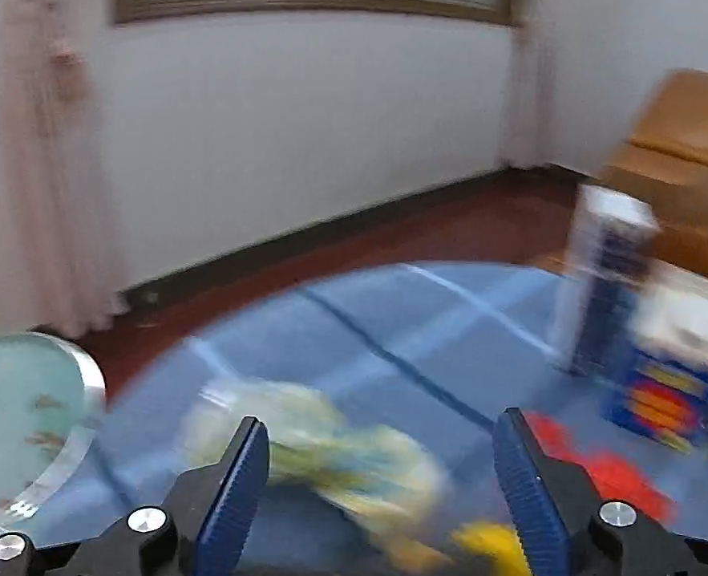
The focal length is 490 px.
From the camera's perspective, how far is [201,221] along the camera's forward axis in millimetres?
1471

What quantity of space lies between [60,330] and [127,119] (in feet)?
1.901

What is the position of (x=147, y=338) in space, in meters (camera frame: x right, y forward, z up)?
(-0.607, 1.360, -0.146)

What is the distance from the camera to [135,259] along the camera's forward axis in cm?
135.7

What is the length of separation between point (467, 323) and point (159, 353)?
1122mm

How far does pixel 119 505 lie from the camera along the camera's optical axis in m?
0.234

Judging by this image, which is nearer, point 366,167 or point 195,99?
point 195,99

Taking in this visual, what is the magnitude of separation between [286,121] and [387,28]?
0.538 metres

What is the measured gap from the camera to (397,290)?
0.433 m

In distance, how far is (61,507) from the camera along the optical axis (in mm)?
226

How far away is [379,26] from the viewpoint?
159.4cm

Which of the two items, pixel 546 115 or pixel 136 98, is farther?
pixel 546 115

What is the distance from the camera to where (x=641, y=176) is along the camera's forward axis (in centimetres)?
96.6

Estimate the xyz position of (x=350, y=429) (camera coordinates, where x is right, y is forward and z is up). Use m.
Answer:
(-0.002, 0.275, -0.081)

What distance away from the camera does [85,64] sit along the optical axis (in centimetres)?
101.7

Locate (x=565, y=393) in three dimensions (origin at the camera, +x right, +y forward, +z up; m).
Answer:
(0.155, 0.335, -0.077)

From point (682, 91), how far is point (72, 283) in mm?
1762

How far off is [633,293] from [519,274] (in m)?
0.161

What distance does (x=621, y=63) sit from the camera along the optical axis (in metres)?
2.004

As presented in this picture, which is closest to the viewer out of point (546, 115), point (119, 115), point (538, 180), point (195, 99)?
point (119, 115)

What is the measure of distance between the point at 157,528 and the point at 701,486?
1.082 ft

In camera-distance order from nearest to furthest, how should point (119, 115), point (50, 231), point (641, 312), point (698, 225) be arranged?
1. point (641, 312)
2. point (698, 225)
3. point (50, 231)
4. point (119, 115)

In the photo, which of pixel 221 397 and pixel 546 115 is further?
pixel 546 115
